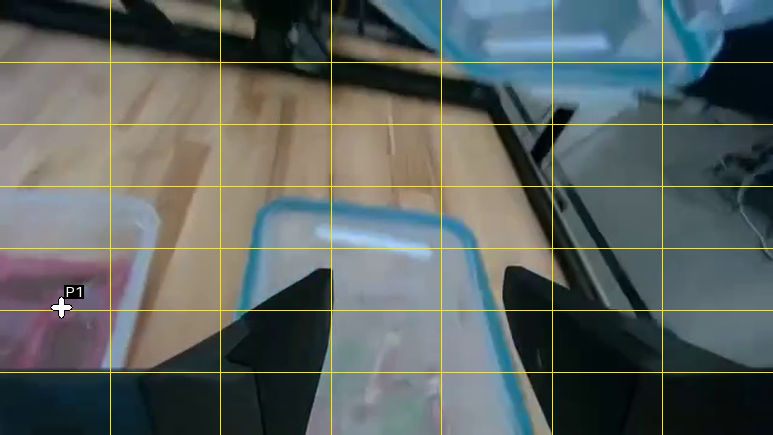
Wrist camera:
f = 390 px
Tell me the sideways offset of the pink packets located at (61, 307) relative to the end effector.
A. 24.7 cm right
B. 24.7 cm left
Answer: B. 24.7 cm left
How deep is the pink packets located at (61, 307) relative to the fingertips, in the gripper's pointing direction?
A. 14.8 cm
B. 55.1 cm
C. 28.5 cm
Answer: A. 14.8 cm
